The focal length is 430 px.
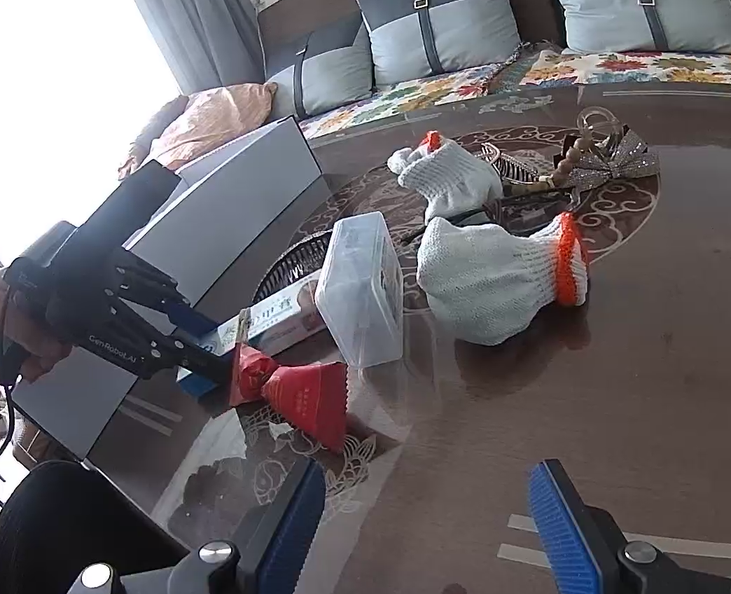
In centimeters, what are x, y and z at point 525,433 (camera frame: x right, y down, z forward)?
(7.1, 6.0, 17.7)

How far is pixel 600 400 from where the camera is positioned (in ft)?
0.559

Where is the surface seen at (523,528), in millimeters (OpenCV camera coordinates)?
(61, 90, 143)

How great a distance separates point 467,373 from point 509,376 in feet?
0.077

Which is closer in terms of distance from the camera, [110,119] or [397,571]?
[397,571]

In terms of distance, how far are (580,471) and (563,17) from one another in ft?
4.922

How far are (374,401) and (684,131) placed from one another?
1.338 feet

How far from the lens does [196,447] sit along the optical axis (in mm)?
272

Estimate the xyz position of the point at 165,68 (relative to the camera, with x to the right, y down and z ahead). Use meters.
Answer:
(-0.999, -1.135, 1.731)

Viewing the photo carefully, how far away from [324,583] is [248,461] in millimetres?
99

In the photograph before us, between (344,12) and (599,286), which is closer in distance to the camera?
(599,286)

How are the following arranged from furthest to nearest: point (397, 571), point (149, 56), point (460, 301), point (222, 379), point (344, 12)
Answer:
point (149, 56) → point (344, 12) → point (222, 379) → point (460, 301) → point (397, 571)

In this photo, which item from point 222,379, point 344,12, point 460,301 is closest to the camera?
point 460,301

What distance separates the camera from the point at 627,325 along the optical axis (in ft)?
0.640

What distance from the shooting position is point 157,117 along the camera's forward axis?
64.82 inches

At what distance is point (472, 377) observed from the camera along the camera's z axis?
21.5 cm

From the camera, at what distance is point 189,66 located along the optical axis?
1.741 m

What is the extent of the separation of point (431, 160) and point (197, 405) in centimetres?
25.5

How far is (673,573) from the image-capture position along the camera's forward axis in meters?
0.053

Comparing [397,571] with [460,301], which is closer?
[397,571]

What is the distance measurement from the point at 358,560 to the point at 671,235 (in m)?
0.269

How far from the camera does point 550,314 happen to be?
0.741 feet

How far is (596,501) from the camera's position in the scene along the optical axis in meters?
0.137
